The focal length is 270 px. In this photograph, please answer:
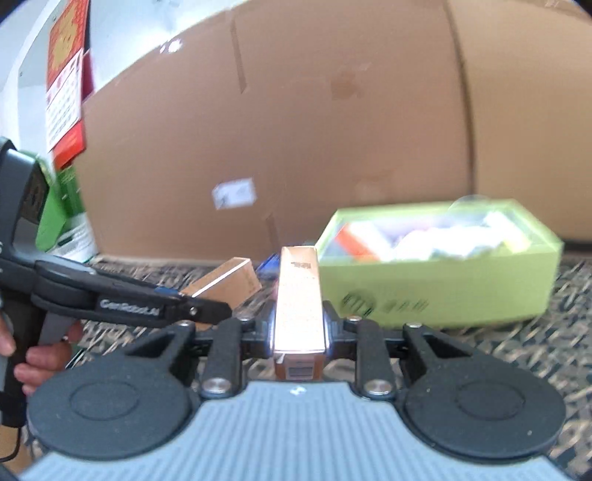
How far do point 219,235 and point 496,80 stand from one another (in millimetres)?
549

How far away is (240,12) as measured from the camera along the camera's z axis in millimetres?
334

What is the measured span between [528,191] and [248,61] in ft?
1.594

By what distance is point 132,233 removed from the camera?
2.021 feet

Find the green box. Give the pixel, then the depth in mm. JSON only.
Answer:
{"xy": [444, 292], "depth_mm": 243}

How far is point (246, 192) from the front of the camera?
466 mm

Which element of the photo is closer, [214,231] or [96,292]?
[96,292]

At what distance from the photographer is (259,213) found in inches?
18.71

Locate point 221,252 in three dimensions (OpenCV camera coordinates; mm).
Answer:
(-150, 25, 536)

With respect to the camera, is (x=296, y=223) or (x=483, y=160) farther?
(x=296, y=223)

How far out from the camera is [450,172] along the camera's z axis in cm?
35.1

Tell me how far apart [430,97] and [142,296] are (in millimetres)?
401

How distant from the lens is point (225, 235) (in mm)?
516

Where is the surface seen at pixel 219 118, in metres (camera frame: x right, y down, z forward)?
(-0.133, -0.208, 0.426)

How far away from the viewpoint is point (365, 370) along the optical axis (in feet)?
0.209

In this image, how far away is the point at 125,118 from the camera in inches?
19.34

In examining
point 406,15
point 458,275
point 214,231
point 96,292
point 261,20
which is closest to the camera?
point 96,292

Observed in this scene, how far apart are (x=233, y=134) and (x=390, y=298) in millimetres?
352
